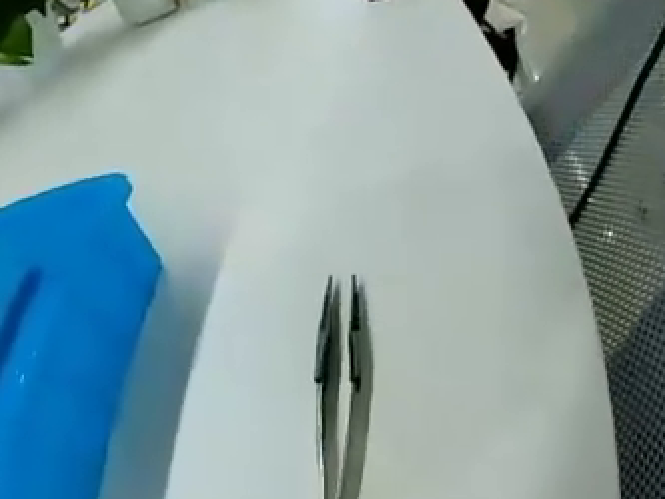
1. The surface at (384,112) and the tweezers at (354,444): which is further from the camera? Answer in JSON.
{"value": "surface at (384,112)"}
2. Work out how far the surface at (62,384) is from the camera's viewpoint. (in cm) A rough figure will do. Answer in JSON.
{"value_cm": 12}
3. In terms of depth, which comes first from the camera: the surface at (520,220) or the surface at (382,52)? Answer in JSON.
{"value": "surface at (520,220)"}
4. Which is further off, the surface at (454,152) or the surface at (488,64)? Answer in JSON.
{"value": "surface at (488,64)"}
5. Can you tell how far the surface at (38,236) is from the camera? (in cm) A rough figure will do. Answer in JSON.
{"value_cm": 18}
